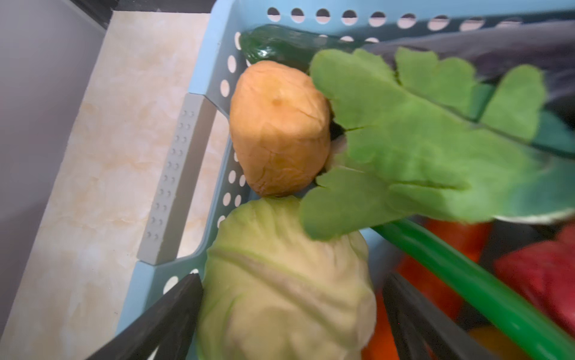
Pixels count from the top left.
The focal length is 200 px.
**Lateral offset direction of the green leaf at (420, 140) relative to the TCP: left or right?**
right

**Tell me whether the jaws would still fall short of the orange-tan vegetable at (280, 131) once pushed 9 cm along their axis.**
no

**In gripper terms, how much left/right and up/down until the tool tip points at the dark cucumber at (280, 44)? In centimetres, please.**
0 cm left; 10 cm up

**On which side, left or right, of the fingers is the blue basket at (217, 62)?**
left

**Say whether the round pale green cabbage at (280, 311) is less than 1 cm from the pincer tips.**
no

**The orange-tan vegetable at (280, 131) — how much sideways and how much up or down to line up? In centimetres, please.**
0 cm left; 6 cm up

**For alignment with the blue basket at (217, 62), how much vertical motion in the tool frame does the gripper need? In centimetres, please.**
9 cm up

